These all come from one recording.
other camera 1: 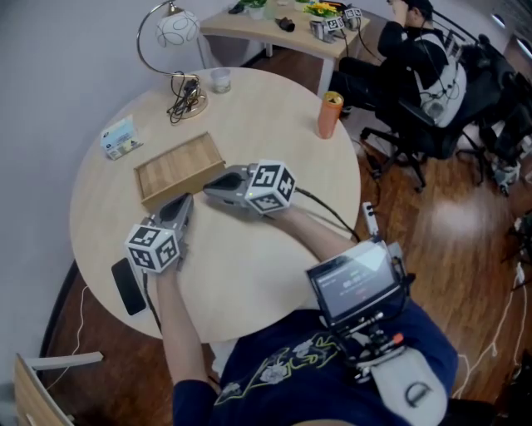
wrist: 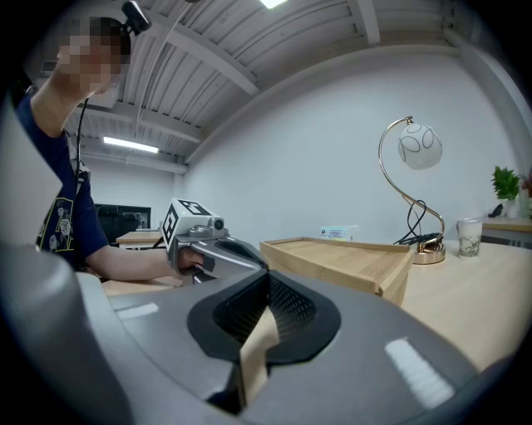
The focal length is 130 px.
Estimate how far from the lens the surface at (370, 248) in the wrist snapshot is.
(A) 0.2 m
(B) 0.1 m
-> (A) 0.2 m
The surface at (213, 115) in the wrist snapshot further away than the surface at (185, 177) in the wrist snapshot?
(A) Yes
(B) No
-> (B) No
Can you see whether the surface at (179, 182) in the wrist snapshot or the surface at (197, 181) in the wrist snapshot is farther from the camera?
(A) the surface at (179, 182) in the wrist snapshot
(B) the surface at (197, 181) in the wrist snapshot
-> (A) the surface at (179, 182) in the wrist snapshot
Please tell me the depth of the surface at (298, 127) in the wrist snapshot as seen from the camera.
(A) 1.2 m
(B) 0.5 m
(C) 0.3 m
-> (A) 1.2 m
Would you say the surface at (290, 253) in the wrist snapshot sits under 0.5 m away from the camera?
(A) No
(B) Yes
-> (B) Yes
